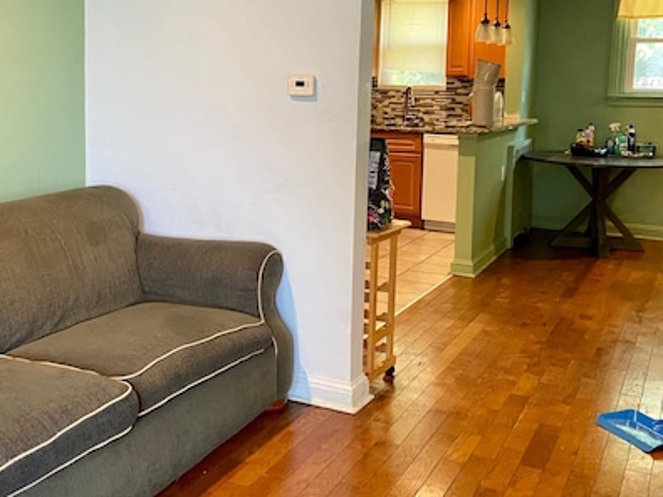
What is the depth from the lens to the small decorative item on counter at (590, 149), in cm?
618.6
